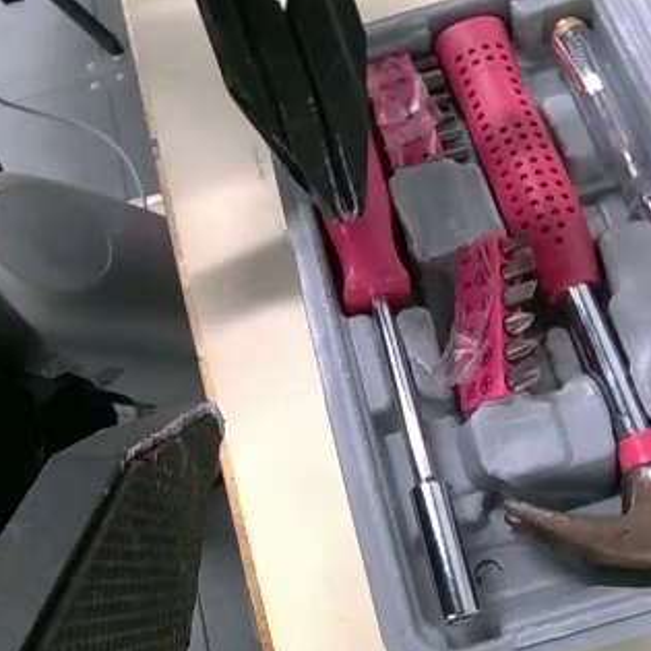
Is the pink handle @ (515, 149) small enough across to fit a 0.9 centimetres opening? Answer in JSON.
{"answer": false}

Depth estimate for the pink handle @ (515, 149), please. Answer in cm. Answer in JSON.
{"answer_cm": 23.7}

